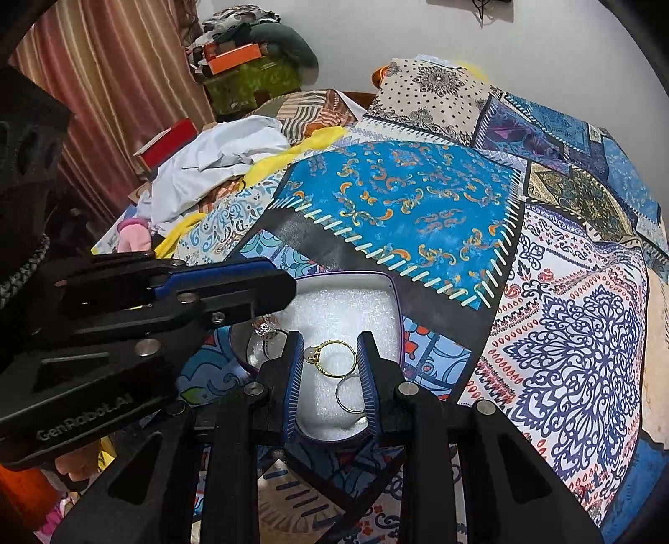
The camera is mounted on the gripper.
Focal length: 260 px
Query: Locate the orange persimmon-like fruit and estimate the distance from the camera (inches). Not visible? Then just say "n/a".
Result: n/a
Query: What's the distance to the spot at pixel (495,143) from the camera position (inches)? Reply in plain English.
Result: Close to 14.5 in.
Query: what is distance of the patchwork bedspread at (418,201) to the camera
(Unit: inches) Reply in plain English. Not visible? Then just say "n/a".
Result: I'd say 8.4 in.
